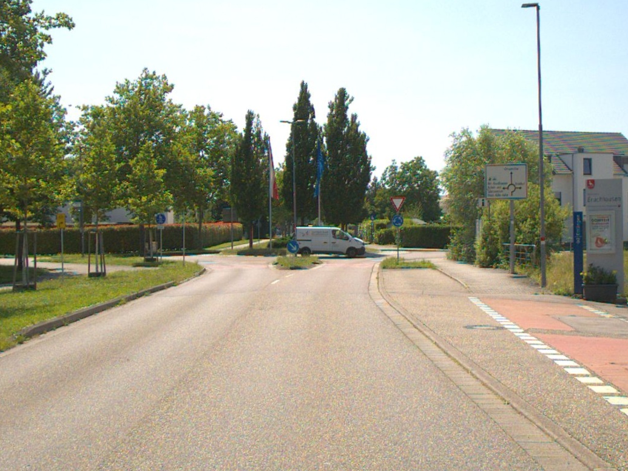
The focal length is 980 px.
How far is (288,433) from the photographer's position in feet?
25.2

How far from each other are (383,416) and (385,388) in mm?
1705

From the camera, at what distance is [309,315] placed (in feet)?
62.9

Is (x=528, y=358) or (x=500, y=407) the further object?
(x=528, y=358)

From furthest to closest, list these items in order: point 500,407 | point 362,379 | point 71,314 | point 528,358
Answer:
point 71,314
point 528,358
point 362,379
point 500,407

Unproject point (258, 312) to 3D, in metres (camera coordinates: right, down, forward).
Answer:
(-1.13, 1.48, 19.88)

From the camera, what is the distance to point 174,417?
842 centimetres

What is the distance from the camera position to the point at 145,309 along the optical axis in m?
21.8

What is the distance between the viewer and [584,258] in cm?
2727

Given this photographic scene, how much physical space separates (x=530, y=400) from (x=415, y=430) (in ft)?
5.88

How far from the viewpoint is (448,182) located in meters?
51.4

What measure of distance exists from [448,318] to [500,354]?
580 centimetres

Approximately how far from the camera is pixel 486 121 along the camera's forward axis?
5221 cm

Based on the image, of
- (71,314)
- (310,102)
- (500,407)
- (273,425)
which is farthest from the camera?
(310,102)

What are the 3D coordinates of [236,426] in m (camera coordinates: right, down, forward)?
(-0.61, 1.46, 7.88)

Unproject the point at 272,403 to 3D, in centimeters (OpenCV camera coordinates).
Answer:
(-38, 148, 906)

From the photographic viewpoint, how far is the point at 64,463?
21.8 feet

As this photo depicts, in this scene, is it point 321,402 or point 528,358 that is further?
point 528,358

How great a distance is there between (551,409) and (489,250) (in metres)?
34.8

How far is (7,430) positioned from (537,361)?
6.56 metres

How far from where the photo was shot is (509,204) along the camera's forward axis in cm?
4193

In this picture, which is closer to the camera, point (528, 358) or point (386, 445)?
point (386, 445)

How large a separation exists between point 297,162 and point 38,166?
4462 centimetres
